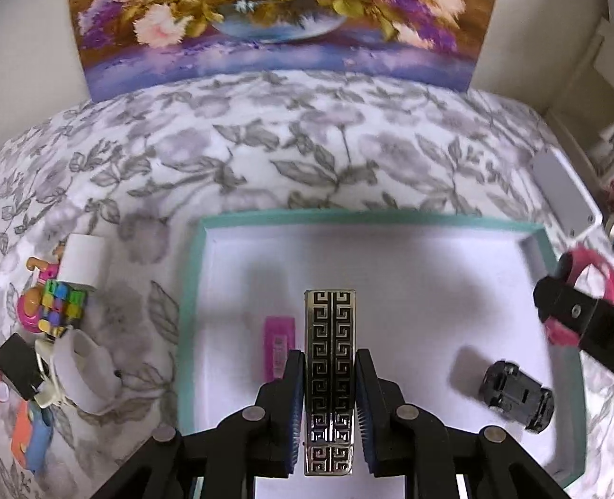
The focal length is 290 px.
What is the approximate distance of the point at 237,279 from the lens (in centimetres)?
19.9

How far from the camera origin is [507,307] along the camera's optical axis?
19.2cm

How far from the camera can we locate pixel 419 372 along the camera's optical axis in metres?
0.169

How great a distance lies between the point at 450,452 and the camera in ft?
0.167

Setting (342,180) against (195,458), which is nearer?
(195,458)

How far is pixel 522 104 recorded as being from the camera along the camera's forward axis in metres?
0.374

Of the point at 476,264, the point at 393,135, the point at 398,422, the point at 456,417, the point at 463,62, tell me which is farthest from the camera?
the point at 463,62

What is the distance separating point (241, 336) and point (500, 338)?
192mm

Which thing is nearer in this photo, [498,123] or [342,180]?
[342,180]

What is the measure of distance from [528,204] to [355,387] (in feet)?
0.955

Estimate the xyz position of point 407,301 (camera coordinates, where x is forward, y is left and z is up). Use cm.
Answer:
(19.3, -7.1, -3.6)

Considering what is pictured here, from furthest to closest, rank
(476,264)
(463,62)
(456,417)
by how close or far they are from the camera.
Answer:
(463,62), (476,264), (456,417)

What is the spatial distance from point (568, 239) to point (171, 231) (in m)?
0.410

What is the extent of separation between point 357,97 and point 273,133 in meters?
0.122

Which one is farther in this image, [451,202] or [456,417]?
[451,202]

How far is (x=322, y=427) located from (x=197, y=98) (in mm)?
367

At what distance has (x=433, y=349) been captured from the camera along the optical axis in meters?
0.177

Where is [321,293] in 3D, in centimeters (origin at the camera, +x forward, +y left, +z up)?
(11.3, -0.6, -1.7)

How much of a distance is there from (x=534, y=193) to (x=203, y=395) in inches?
15.12

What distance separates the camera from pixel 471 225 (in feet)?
0.668

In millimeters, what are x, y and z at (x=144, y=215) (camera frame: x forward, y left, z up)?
(225, 142, 33)

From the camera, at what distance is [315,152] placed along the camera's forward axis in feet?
0.858

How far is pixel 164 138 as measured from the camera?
273 millimetres
